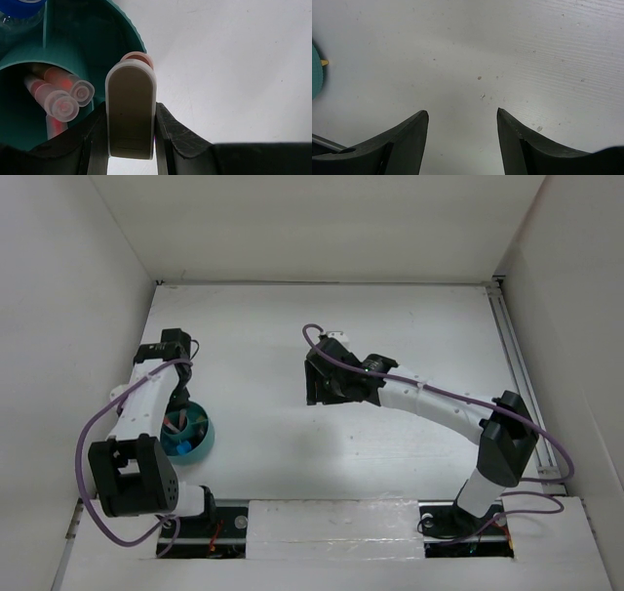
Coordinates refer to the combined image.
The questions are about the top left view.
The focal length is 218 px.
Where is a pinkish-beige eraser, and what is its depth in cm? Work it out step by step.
Pixel: (130, 94)
Edges: (106, 105), (155, 105)
Apparent size = 155 - 106 = 49 px
Real size ≈ 2.7 cm
Depth = focal length · real size / apparent size = 218 · 2.7 / 49 = 12.0 cm
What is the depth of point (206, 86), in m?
0.296
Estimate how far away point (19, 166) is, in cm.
4.3
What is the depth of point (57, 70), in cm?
15.0
